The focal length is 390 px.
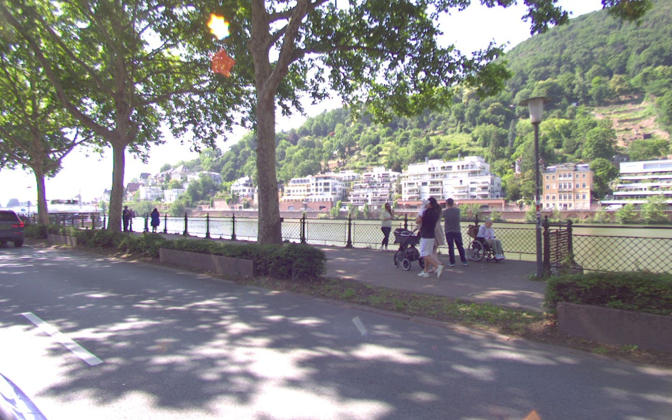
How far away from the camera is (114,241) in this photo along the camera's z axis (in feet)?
45.3

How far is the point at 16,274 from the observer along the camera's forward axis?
925cm

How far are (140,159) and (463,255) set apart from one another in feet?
109

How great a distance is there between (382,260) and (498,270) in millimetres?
3225

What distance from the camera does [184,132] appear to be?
2714 centimetres

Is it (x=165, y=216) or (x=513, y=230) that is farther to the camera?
(x=165, y=216)

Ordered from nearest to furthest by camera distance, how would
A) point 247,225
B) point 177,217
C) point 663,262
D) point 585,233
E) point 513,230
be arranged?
1. point 663,262
2. point 585,233
3. point 513,230
4. point 247,225
5. point 177,217

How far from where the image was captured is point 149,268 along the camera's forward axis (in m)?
10.4

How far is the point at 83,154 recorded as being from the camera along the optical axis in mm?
34712

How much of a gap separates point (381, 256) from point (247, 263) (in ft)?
16.4

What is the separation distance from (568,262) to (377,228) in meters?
7.07

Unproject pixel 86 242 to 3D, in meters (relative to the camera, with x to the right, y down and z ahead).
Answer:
(-9.96, 1.25, 15.39)

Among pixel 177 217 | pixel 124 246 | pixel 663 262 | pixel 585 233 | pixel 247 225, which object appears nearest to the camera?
pixel 663 262

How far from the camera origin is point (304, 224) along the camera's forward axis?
55.7 ft

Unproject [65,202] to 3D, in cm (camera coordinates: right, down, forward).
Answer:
(-5340, -148, 7584)

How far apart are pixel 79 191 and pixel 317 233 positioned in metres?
69.7

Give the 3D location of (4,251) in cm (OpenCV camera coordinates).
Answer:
(-1319, 162, 1525)

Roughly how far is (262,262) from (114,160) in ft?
49.3

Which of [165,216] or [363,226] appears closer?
[363,226]

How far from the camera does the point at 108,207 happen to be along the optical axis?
19579 millimetres

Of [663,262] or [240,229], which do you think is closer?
[663,262]

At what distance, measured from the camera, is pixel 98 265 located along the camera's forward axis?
11.2m

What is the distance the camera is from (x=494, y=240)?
10842 mm
